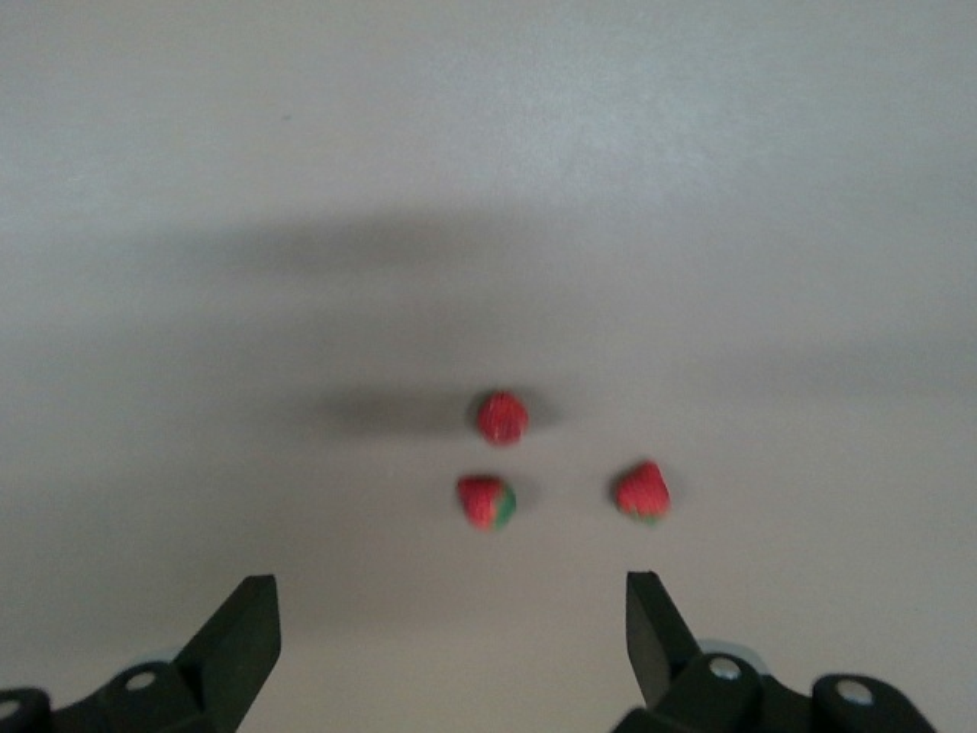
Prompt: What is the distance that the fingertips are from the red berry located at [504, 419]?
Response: roughly 7in

